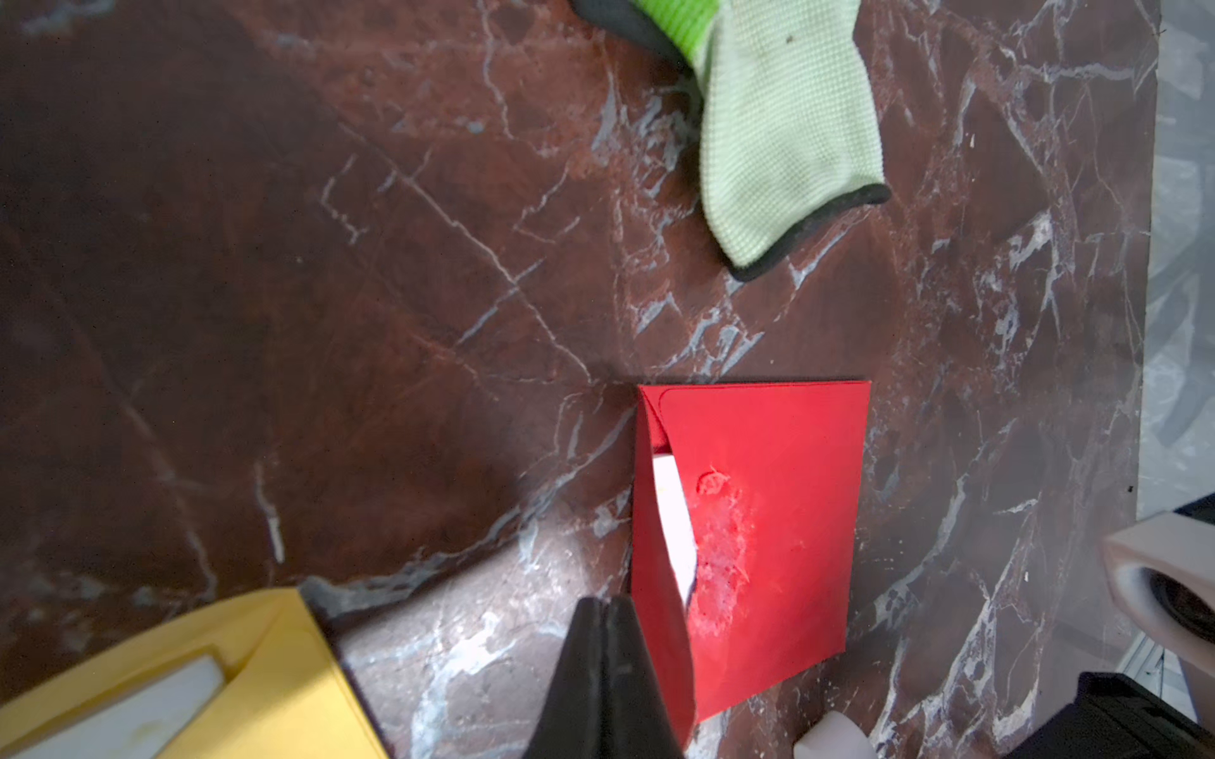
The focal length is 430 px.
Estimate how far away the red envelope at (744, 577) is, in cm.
14.8
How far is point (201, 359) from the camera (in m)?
0.08
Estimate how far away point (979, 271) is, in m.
0.21
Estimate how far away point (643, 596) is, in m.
0.13
